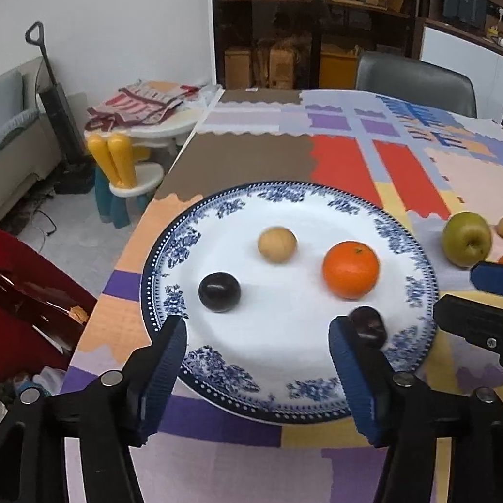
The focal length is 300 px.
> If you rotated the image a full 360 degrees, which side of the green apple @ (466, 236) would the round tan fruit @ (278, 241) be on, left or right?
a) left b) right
a) left
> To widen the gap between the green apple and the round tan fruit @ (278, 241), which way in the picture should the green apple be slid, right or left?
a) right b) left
a) right
